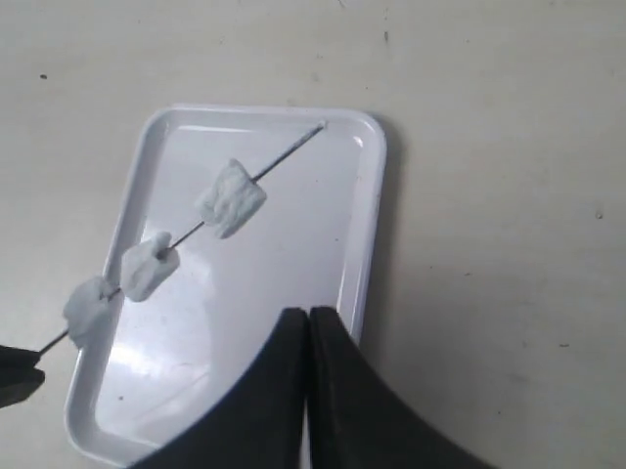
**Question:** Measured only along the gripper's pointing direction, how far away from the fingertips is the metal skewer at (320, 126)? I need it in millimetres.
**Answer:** Roughly 239 mm ahead of the tips.

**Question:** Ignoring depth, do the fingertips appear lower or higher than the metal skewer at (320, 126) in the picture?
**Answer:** The fingertips are lower in the picture.

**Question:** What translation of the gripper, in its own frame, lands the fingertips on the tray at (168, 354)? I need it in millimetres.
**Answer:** It's 95 mm left, 134 mm down and 177 mm forward in the gripper's frame.

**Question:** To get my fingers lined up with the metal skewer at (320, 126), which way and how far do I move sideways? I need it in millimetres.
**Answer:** Approximately 10 mm right.

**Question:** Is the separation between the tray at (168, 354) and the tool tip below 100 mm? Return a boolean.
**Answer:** false

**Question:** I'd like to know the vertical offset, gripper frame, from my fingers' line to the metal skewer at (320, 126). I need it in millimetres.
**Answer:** 11 mm up relative to the gripper axis.

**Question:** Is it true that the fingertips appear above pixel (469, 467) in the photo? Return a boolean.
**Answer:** True.

